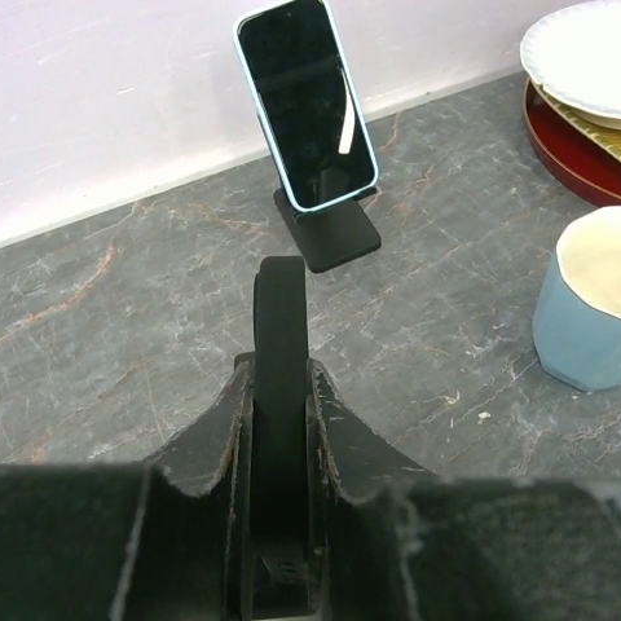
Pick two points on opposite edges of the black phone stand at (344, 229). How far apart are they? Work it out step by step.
True size ≈ 8.0 cm
Edge pixels: (290, 231), (376, 229)
Size in pixels = √((376 − 290)² + (231 − 229)²) = 86 px
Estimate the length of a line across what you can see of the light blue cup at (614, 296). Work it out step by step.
True size ≈ 11.3 cm
Edge pixels: (614, 207), (614, 386)
Size in pixels = 386 − 207 = 179 px
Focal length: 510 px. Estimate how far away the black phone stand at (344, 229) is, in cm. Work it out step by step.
Distance = focal length × true size / size in pixels = 510 × 8.0 / 86 = 47.4 cm
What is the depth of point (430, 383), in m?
0.381
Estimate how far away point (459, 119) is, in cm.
53.5
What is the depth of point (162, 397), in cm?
41.7
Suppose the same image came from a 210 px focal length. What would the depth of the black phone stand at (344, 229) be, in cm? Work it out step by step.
Distance = focal length × true size / size in pixels = 210 × 8.0 / 86 = 19.5 cm
